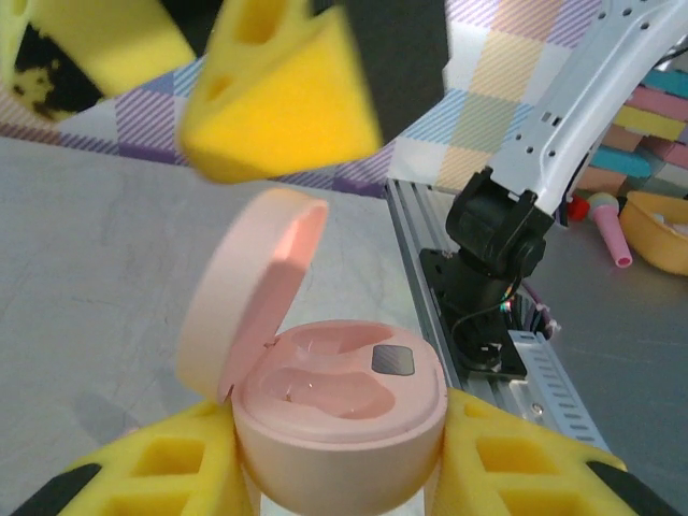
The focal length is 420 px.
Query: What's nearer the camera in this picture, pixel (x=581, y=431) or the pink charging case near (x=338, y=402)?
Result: the pink charging case near (x=338, y=402)
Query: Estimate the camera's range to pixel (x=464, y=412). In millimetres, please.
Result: 76 millimetres
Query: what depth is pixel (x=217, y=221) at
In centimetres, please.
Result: 51.7 centimetres
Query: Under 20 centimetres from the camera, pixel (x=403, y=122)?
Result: yes
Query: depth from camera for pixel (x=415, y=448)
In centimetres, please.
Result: 6.2 centimetres
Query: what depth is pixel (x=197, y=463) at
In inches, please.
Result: 2.6 inches
